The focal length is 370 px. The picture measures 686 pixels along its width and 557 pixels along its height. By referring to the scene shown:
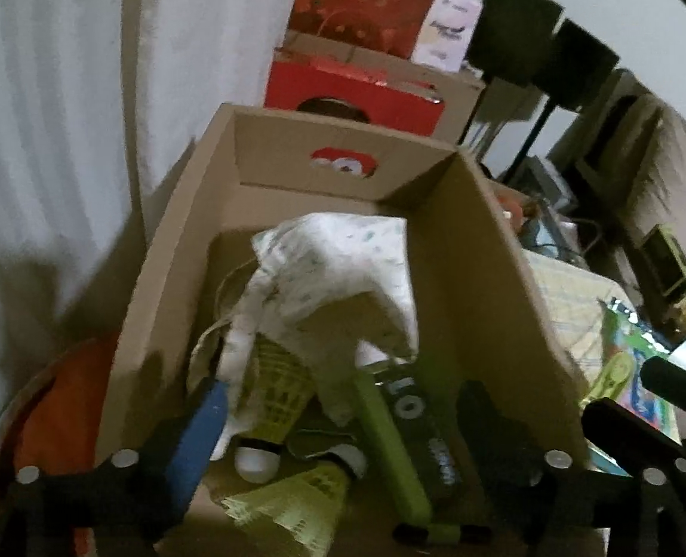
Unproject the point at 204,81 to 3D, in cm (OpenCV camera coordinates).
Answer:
(-13.8, -19.8, 31.3)

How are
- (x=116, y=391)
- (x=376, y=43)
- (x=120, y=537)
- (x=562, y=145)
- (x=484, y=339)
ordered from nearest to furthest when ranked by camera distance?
(x=120, y=537), (x=116, y=391), (x=484, y=339), (x=376, y=43), (x=562, y=145)

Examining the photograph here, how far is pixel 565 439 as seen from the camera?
16.2cm

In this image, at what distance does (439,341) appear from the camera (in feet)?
0.950

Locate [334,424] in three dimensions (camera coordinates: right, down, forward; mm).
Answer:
(-5, 93, 222)

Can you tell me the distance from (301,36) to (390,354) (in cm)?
54.2

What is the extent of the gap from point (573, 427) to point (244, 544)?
195 mm

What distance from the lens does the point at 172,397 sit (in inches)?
7.02

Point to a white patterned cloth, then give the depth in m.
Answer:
(338, 273), 0.181 m

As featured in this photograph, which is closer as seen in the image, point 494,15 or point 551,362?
point 551,362

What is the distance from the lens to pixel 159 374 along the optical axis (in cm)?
15.8

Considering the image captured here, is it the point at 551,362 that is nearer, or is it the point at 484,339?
the point at 551,362

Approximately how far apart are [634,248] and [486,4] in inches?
23.70

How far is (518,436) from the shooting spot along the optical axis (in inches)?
3.04

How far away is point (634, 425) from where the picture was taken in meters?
0.091

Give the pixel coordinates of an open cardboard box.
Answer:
(494, 261)

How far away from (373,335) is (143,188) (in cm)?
22.1

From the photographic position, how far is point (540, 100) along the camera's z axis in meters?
0.916

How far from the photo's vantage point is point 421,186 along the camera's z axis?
362mm
